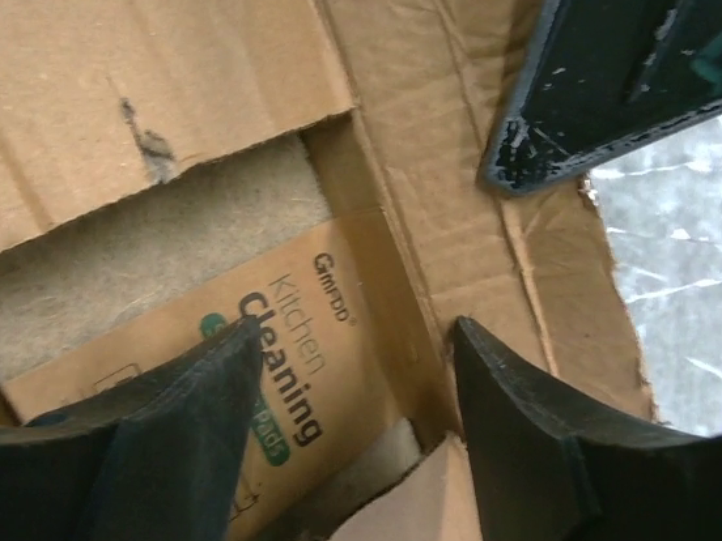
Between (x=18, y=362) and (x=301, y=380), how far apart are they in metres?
0.073

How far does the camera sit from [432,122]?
13.2cm

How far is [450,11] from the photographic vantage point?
123 mm

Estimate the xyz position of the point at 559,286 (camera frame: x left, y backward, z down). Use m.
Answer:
(-0.053, -0.135, 0.004)

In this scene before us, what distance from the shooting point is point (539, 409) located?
81mm

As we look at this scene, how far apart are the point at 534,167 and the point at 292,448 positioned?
10.7 centimetres

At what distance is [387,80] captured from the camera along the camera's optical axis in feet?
0.428

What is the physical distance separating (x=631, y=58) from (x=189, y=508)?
0.404 ft

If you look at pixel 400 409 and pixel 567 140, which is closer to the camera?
pixel 567 140

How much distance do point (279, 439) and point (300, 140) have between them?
0.090 meters

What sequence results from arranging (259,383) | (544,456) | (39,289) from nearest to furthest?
1. (544,456)
2. (39,289)
3. (259,383)

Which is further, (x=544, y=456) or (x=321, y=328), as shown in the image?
(x=321, y=328)

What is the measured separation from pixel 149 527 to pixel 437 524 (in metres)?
0.097

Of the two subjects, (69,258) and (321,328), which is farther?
(321,328)

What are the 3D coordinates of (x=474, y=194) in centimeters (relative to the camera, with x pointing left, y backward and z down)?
(-3.0, -13.6, -2.0)

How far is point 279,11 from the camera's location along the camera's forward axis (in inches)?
4.64

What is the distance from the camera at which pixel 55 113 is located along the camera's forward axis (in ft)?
0.320

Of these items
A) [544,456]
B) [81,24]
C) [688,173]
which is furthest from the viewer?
[688,173]

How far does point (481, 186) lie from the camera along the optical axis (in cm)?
13.4

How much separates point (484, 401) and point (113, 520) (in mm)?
67

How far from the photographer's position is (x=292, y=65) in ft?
0.395

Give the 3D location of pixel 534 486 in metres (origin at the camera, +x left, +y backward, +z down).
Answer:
(-0.024, -0.070, 0.030)

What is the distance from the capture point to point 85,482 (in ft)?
0.198
